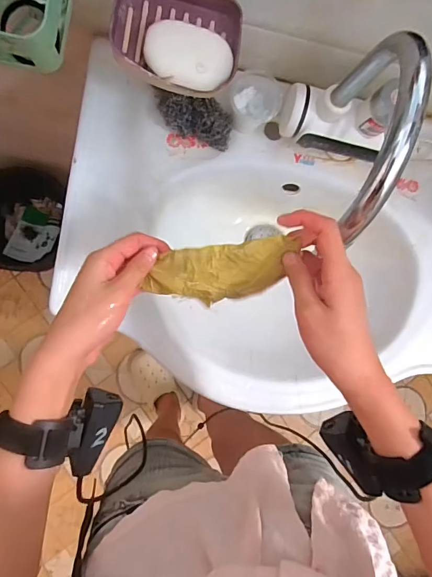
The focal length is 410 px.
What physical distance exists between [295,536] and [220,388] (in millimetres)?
201

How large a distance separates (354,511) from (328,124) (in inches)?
17.55

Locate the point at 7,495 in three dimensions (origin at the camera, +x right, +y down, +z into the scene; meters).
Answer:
(-0.144, 0.143, 0.284)

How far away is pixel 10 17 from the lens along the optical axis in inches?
16.41

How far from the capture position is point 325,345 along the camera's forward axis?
0.308m

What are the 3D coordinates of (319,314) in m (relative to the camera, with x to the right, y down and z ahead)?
(0.077, 0.019, 0.305)

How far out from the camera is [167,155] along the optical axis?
1.790 feet

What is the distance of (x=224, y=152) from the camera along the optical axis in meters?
0.561

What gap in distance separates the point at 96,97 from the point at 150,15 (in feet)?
0.414

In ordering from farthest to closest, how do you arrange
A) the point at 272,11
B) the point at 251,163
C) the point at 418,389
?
the point at 418,389 > the point at 251,163 > the point at 272,11

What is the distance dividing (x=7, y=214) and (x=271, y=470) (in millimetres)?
1054

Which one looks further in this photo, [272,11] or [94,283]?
[272,11]

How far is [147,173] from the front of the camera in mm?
536

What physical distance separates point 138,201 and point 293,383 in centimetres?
32.3

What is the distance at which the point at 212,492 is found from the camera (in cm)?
42.6

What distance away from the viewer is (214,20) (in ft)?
1.444

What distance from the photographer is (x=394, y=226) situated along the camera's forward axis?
2.030 ft

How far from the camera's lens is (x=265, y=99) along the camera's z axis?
539 mm

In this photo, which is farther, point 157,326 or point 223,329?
point 223,329

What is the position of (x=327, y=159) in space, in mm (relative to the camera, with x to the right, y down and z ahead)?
(157, -182, 582)

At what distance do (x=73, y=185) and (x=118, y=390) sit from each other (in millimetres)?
913

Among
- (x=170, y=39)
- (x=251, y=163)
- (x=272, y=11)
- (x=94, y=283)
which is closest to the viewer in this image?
(x=94, y=283)
